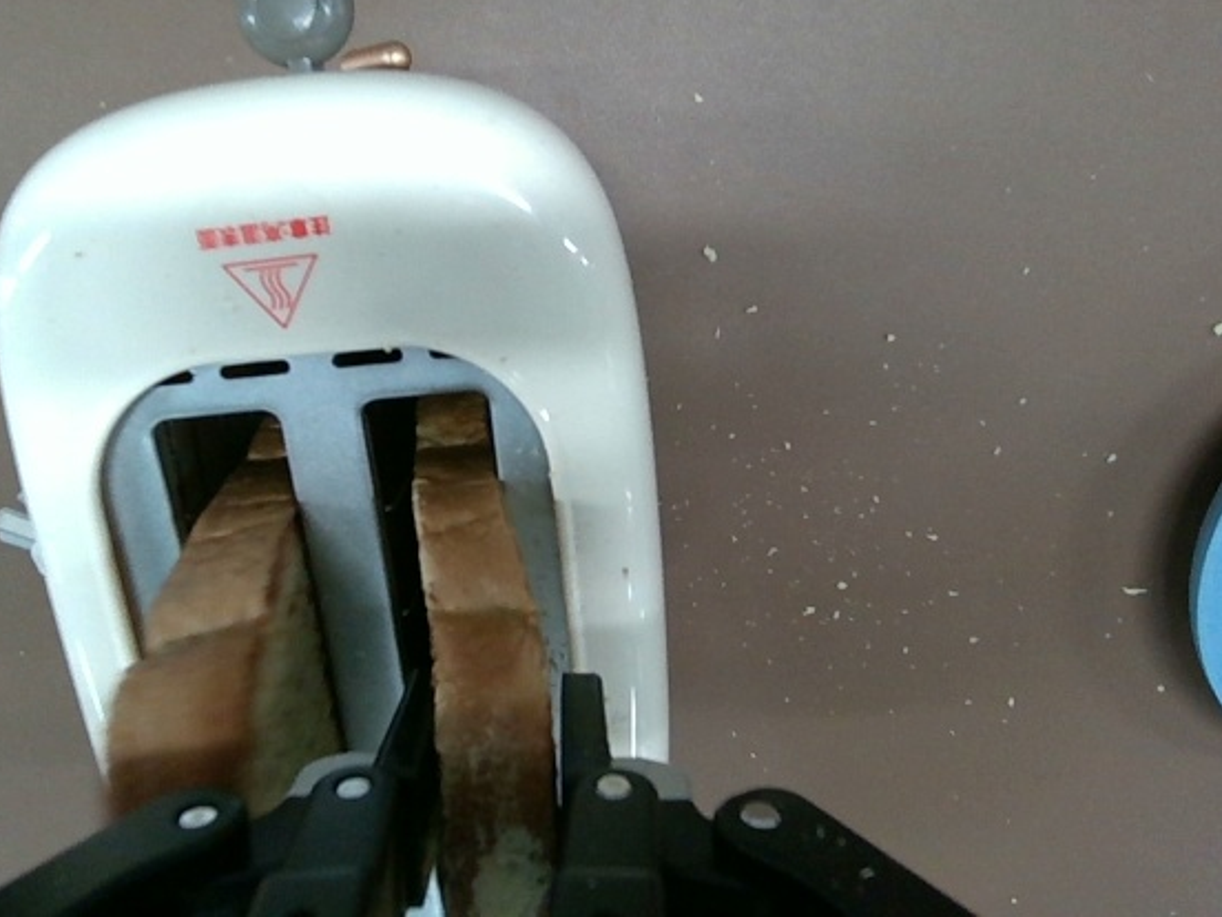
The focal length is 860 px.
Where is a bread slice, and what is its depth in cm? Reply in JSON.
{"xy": [485, 623], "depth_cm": 13.3}
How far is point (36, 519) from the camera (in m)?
0.18
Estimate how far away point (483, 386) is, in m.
0.17
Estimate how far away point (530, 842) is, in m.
0.12
